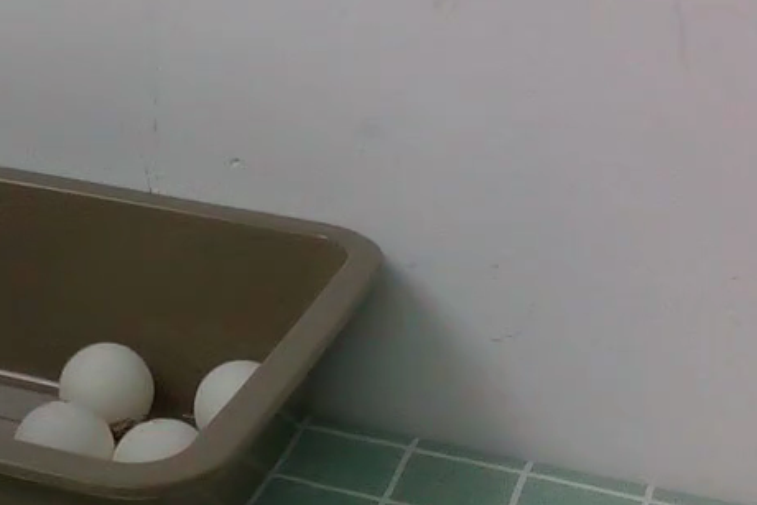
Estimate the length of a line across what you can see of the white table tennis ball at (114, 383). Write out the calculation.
True size ≈ 3.8 cm
Endpoints: (69, 360), (151, 402)
Size in the image = √((151 − 69)² + (402 − 360)²) = 92 px
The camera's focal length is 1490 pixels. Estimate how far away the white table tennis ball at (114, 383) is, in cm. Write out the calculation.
Depth = focal length × true size ÷ size in the image = 1490 × 3.8 ÷ 92 = 61.5 cm
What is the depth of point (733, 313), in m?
0.57
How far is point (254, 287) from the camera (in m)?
0.62
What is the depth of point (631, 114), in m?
0.55
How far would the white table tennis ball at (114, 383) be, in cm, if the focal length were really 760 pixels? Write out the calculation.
Depth = focal length × true size ÷ size in the image = 760 × 3.8 ÷ 92 = 31.4 cm
